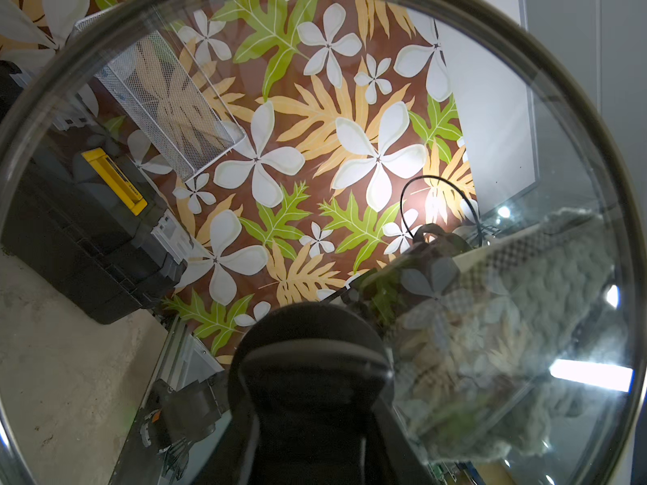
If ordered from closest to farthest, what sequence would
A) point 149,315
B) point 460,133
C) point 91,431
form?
point 91,431 → point 149,315 → point 460,133

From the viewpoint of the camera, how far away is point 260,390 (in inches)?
2.88

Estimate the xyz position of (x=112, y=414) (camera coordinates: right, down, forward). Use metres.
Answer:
(-0.361, 0.276, 0.456)

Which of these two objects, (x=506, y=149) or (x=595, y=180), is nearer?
(x=595, y=180)

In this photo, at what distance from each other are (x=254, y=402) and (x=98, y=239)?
52.1 centimetres

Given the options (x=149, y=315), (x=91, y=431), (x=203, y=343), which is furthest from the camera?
(x=203, y=343)

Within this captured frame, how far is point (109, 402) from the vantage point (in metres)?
0.464

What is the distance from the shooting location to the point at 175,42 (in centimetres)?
54.4

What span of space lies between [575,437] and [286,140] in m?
0.640

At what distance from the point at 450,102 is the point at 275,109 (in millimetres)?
454

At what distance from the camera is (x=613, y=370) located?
153 mm

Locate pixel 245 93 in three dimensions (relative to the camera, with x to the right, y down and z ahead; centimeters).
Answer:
(-17.6, -31.4, 60.2)

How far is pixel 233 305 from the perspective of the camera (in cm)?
77.9

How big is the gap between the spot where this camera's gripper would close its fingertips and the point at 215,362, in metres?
0.846

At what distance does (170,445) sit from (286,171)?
1.900 feet

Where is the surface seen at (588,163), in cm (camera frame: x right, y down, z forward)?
(11.5, -3.2, 12.2)

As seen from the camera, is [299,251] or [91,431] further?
[299,251]

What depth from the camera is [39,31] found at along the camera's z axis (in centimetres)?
49.7

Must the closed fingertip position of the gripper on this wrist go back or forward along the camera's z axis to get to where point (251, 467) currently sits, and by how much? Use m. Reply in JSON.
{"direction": "back", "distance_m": 0.027}

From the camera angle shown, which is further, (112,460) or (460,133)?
(460,133)

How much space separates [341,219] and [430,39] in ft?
1.499

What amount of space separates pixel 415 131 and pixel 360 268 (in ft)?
1.272

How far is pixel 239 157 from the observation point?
644 millimetres

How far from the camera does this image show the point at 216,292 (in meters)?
0.754

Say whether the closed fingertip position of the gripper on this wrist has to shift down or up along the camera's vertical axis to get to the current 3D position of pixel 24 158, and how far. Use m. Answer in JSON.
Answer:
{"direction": "up", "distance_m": 0.082}

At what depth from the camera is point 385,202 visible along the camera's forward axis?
2.530 feet

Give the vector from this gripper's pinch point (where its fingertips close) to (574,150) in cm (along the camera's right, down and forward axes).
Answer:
(11.4, -8.7, 2.7)
